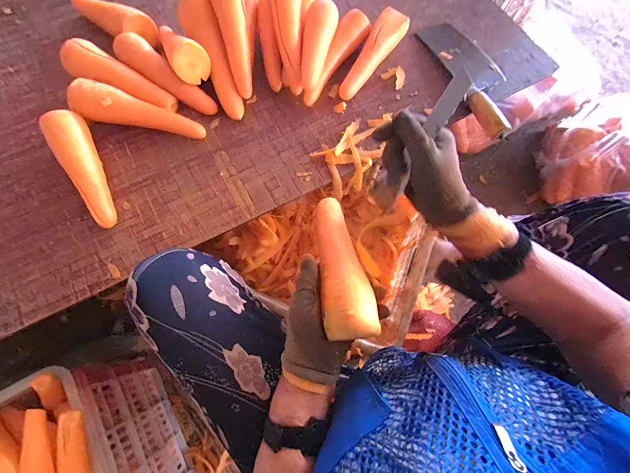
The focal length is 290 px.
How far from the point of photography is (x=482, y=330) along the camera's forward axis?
1.430 ft

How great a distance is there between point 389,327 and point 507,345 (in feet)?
0.614

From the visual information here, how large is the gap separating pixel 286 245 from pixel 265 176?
172 mm

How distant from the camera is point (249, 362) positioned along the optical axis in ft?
1.089

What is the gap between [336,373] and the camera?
0.323 meters

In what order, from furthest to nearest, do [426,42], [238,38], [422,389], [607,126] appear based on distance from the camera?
[607,126], [426,42], [238,38], [422,389]

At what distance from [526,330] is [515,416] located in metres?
0.183

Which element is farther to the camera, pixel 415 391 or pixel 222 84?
pixel 222 84

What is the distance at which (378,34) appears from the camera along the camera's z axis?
0.494m

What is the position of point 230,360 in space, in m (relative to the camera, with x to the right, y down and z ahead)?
(-0.095, 0.139, 0.322)

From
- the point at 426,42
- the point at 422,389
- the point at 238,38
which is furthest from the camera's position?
the point at 426,42

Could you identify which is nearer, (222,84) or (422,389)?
(422,389)

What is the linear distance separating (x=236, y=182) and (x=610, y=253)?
0.522m

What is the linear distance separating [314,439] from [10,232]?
0.513 m

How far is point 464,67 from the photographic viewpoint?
51.7 cm

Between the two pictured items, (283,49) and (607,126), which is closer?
(283,49)

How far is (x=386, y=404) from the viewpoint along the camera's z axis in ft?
0.923

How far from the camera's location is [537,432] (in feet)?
0.781

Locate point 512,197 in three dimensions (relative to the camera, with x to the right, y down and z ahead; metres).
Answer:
(0.611, -0.119, 0.887)

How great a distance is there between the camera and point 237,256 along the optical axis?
577mm

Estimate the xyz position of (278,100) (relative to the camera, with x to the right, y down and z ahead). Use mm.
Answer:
(-64, -240, 505)

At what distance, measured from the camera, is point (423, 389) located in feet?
0.919

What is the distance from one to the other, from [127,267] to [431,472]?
427 mm
